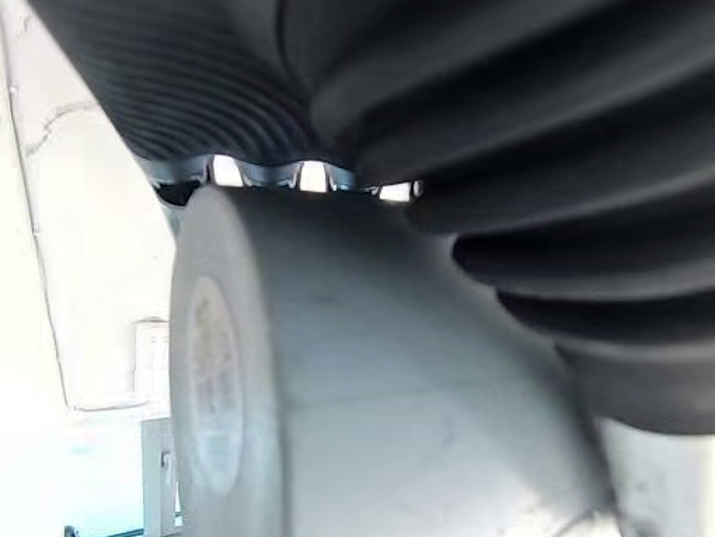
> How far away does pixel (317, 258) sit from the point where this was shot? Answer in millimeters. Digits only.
71
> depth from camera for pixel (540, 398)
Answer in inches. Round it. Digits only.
3
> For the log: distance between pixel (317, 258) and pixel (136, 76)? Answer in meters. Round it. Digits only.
0.04
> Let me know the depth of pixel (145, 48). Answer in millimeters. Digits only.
67
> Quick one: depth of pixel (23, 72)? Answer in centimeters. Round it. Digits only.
59
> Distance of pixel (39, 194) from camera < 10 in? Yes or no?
No
